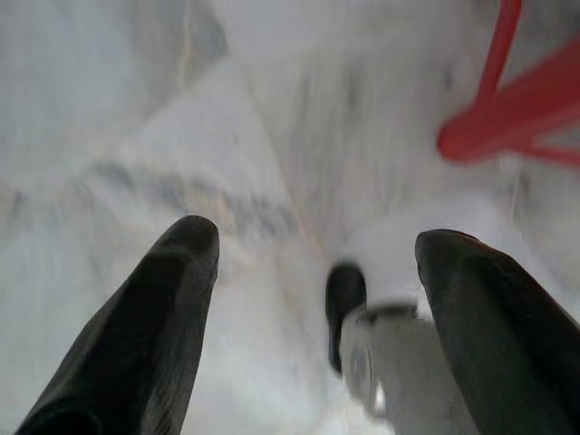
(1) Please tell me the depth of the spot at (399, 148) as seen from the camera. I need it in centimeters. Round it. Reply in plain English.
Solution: In this image, the depth of the spot at (399, 148) is roughly 64 cm.
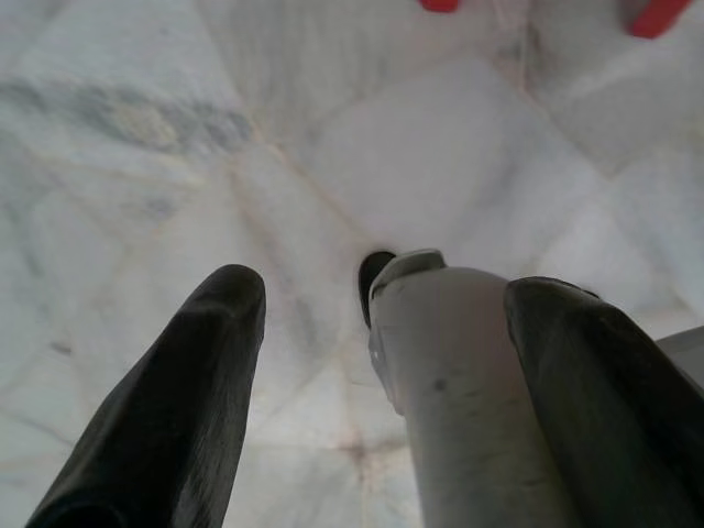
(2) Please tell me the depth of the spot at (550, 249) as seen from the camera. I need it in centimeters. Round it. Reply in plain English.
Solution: In this image, the depth of the spot at (550, 249) is roughly 60 cm.
